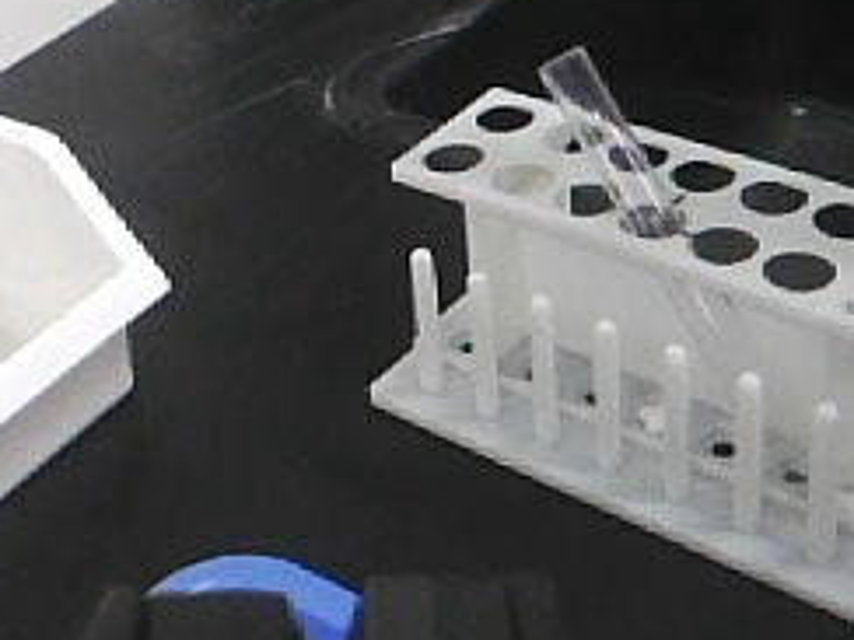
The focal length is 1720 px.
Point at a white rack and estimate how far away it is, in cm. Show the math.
Position in the image: (701, 382)
Endpoints: (633, 519), (750, 159)
Size in the image = √((750 − 633)² + (519 − 159)²) = 379 px
Physical size ≈ 13.7 cm
Depth = focal length × physical size ÷ size in the image = 1720 × 13.7 ÷ 379 = 62.2 cm
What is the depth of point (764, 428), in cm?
60.0
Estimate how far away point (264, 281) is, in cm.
77.7
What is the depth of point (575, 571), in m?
0.611
